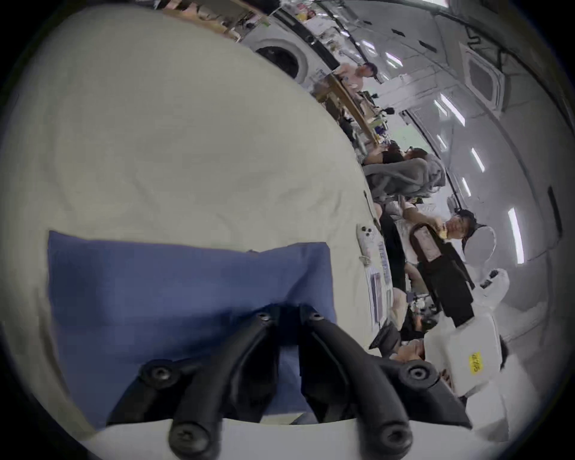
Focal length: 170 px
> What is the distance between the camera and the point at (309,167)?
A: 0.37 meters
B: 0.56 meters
A: 0.37 meters
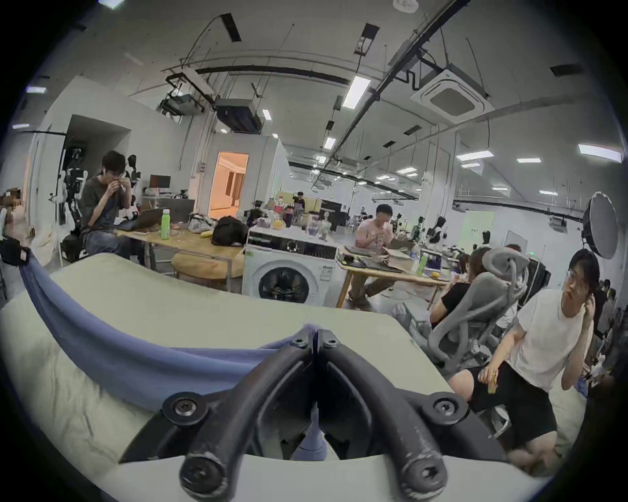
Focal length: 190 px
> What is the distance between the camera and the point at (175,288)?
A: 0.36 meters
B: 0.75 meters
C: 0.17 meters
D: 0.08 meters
B: 0.75 meters
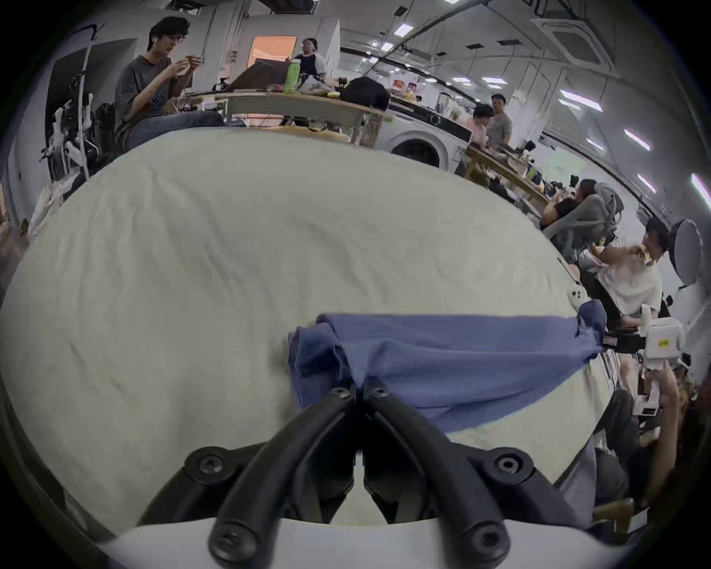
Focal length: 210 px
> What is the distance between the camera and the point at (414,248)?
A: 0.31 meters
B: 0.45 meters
A: 0.31 meters
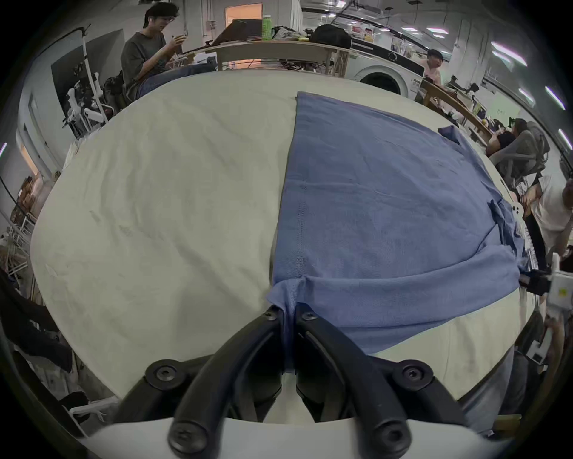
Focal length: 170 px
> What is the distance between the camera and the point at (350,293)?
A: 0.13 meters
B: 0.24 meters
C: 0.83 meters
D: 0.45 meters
A: 0.13 meters
